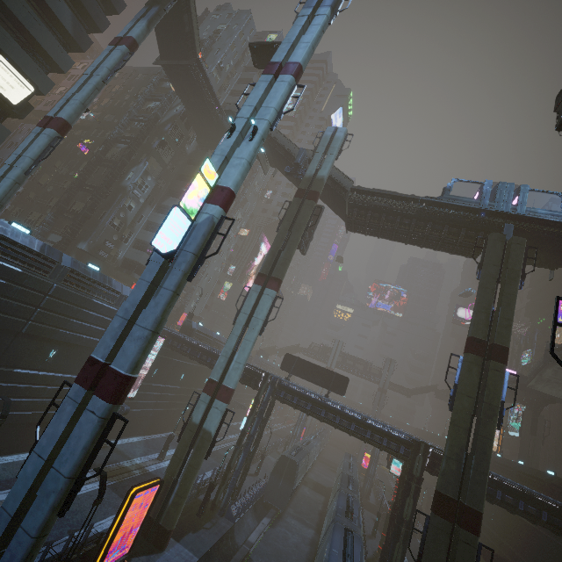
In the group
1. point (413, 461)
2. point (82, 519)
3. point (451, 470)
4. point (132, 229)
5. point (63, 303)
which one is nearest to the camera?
point (451, 470)

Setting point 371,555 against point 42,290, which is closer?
point 42,290

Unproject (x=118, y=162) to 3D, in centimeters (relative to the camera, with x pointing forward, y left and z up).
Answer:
(3447, 1987, 1460)

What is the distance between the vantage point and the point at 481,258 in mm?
19844

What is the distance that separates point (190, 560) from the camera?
1767 cm

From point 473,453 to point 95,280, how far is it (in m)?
28.2

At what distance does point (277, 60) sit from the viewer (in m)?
16.4

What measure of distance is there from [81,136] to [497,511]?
73337mm

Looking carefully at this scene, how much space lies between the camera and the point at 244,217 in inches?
2474

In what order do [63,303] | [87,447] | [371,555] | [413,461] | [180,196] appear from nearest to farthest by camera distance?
[87,447] → [63,303] → [413,461] → [371,555] → [180,196]

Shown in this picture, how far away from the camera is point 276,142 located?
101 feet

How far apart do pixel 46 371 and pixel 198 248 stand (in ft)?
59.7

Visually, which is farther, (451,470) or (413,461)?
(413,461)

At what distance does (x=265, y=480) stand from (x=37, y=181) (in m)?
50.1

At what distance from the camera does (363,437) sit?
23.7 m

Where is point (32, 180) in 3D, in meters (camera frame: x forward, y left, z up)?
(39.59, 34.95, 14.17)

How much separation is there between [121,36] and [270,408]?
115 ft

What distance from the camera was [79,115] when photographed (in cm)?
2028

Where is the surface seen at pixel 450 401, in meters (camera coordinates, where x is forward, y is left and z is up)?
(16.98, -10.22, -7.30)

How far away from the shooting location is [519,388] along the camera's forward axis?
1449 inches

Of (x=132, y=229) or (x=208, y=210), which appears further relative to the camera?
(x=132, y=229)

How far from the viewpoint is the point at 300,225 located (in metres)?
24.4

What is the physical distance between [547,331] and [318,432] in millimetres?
49832
